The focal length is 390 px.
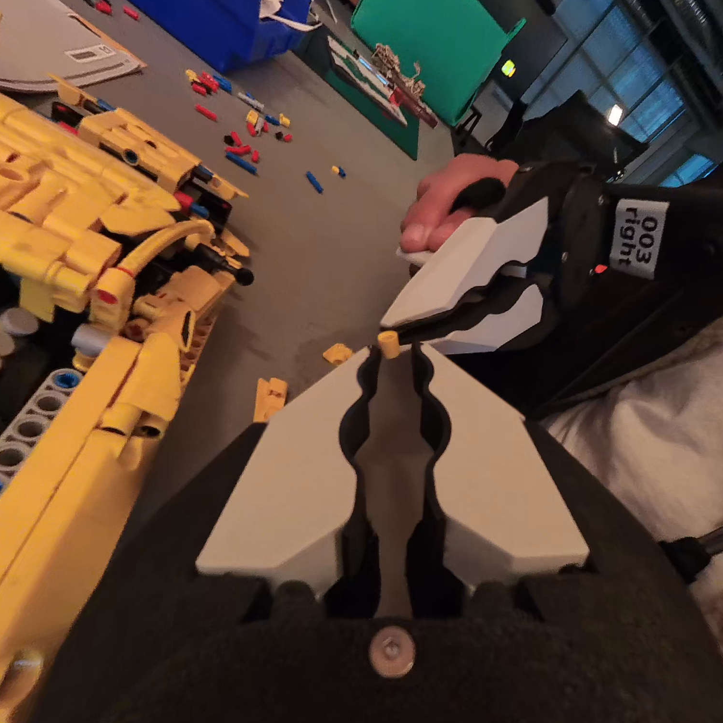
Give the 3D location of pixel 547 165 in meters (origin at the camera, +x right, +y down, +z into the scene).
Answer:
(0.084, -0.086, 0.168)

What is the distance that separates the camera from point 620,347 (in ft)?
0.857

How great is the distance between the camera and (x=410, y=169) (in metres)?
0.649

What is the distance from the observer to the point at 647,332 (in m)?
0.244

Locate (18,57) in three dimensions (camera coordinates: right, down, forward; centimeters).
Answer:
(-19.3, -17.2, 25.6)

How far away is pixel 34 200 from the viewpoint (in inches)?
4.58

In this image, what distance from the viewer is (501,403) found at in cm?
9.7

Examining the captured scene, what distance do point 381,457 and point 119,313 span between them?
14.7 cm

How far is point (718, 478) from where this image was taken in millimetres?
176

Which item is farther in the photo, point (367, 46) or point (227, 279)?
point (367, 46)

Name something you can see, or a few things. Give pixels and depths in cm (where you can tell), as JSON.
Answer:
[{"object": "small yellow peg", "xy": [388, 343]}, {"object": "yellow car model", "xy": [65, 241], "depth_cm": 11.3}, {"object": "grey table", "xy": [319, 241], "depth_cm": 33.1}]

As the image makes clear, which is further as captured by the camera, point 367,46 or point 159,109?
point 367,46

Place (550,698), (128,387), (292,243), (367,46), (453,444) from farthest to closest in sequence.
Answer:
(367,46)
(292,243)
(128,387)
(453,444)
(550,698)

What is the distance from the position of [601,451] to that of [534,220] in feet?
0.495

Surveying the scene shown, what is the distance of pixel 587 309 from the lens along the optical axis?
300 mm

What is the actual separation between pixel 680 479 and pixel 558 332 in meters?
0.159

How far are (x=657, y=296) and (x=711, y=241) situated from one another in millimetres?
95

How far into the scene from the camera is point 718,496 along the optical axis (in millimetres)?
172
